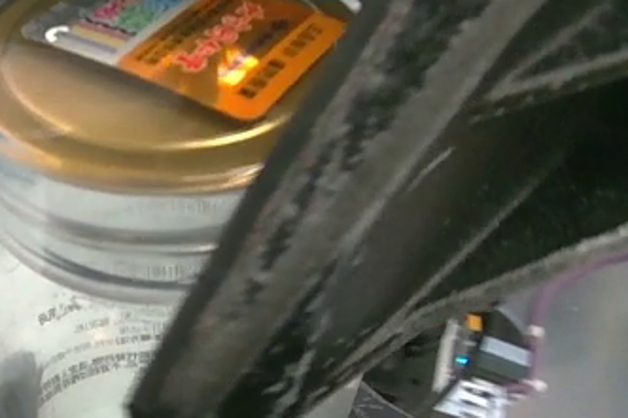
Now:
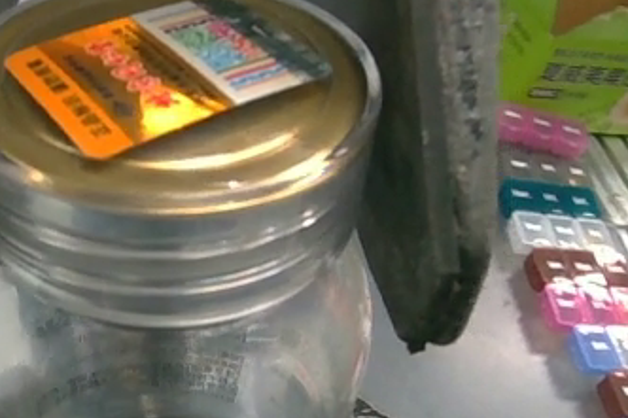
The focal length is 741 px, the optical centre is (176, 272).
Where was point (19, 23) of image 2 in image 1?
moved
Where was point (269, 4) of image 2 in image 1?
moved
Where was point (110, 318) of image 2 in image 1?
moved
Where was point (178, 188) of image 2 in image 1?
moved
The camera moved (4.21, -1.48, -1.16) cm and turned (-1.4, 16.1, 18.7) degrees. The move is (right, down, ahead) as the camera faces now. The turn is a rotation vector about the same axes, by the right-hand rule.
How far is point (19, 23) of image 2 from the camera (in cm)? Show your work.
In image 1: it moved, so can't triangulate
Estimated depth ≈ 7.8 cm
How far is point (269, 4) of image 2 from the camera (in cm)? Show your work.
In image 1: it moved, so can't triangulate
Estimated depth ≈ 8.0 cm
